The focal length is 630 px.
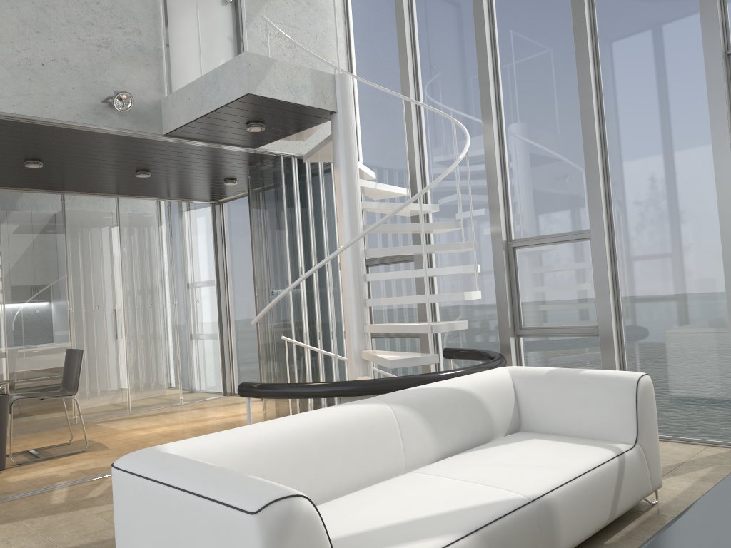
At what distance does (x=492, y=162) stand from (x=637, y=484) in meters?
3.16

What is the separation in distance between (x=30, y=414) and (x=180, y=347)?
74.9 inches

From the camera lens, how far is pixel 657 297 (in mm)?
4704

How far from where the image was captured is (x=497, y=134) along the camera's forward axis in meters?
5.60

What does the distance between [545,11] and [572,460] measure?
12.8 ft

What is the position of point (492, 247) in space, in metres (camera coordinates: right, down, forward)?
(1.12, -0.23, 5.59)

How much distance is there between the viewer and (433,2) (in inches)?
241

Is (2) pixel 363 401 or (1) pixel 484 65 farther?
(1) pixel 484 65

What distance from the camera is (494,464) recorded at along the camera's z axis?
2.96 meters

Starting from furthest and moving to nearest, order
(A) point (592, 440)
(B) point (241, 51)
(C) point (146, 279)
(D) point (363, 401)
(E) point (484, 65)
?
1. (C) point (146, 279)
2. (B) point (241, 51)
3. (E) point (484, 65)
4. (A) point (592, 440)
5. (D) point (363, 401)

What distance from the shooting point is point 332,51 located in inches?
267

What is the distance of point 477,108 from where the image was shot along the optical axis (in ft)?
19.0

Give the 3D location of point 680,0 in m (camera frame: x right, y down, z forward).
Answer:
(2.26, -1.96, 4.54)

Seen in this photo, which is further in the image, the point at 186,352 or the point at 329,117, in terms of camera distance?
the point at 186,352

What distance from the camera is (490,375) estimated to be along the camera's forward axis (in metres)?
3.71

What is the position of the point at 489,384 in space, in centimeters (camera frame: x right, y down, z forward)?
(71, 63, 361)

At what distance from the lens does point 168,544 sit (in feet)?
6.35

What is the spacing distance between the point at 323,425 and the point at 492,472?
2.60ft

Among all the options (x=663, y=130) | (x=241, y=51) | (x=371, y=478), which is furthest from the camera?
(x=241, y=51)

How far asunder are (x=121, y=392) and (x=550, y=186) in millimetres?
5560

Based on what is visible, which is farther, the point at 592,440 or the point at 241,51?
the point at 241,51

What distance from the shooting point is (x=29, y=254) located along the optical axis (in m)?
7.08

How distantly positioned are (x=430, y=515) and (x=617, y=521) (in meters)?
1.36
